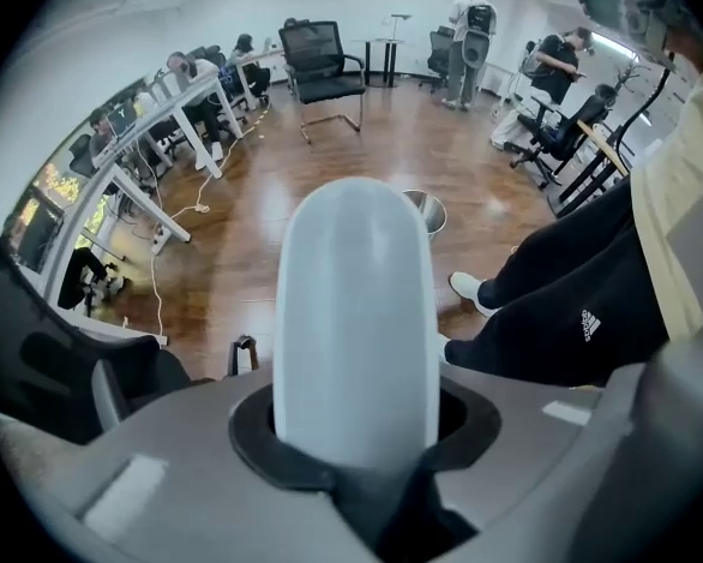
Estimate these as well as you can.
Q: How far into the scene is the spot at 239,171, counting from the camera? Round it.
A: 1.2 metres.
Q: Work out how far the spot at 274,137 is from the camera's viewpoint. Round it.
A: 1.4 metres.
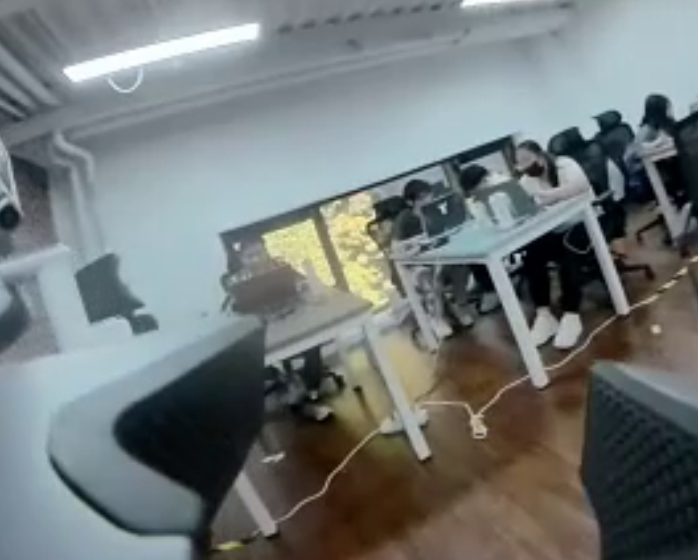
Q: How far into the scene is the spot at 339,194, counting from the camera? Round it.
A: 3.7 metres.
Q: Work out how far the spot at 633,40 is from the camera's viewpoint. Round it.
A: 2.8 metres.
